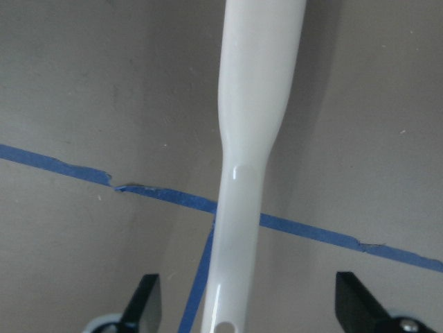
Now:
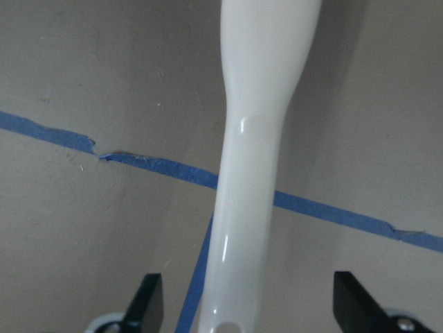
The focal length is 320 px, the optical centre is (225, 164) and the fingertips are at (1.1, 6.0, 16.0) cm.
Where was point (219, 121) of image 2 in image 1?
[215, 158]
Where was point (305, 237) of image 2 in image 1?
[287, 251]
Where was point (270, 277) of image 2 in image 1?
[258, 286]
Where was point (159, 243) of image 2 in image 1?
[164, 260]
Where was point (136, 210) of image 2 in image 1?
[144, 232]
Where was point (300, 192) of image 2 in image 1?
[281, 214]
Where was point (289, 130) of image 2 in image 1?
[272, 163]
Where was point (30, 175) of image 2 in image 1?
[54, 204]
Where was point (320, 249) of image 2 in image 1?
[299, 261]
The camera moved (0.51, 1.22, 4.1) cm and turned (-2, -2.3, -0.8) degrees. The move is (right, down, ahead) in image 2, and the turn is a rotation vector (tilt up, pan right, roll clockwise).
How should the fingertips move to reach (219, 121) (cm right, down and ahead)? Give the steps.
In image 1: (215, 158)
Lens distortion: small
With the camera's turn undone = (215, 158) rotated by (2, 2.3, 0.8) degrees = (228, 147)
Parallax in y = 147 - 121 = 26 px
Pixels from centre = 147 - 164 = -17 px
Depth = (focal length * move down - pixels from centre * move ahead) / parallax = (320 * 1.22 - (-17) * 4.1) / 26 = (390.4 - (-69.7)) / 26 = 460.1 / 26 = 17.7 cm
Right of the camera = (x - centre x) * depth / focal length = (219 - 225) * 17.7 / 320 = -0.3 cm
Down from the camera = (y - centre y) * depth / focal length = (121 - 164) * 17.7 / 320 = -2.4 cm
Offset = (right, down, depth) - fingertips = (-0.3, -2.4, 17.7) - (1.1, 6.0, 16.0) = (-1.4, -8.4, 1.7) cm
Would the fingertips close on that exact spot? no
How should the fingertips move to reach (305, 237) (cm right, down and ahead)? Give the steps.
In image 1: (287, 251)
Lens distortion: small
With the camera's turn undone = (287, 251) rotated by (2, 2.3, 0.8) degrees = (299, 241)
Parallax in x = 299 - 305 = -6 px, too small to triangulate
Depth ≈ 20.3 cm
Right of the camera = (x - centre x) * depth / focal length = (305 - 225) * 20.3 / 320 = 5.1 cm
Down from the camera = (y - centre y) * depth / focal length = (237 - 164) * 20.3 / 320 = 4.6 cm
Offset = (right, down, depth) - fingertips = (5.1, 4.6, 20.3) - (1.1, 6.0, 16.0) = (4.0, -1.4, 4.3) cm
Would the fingertips close on that exact spot? no
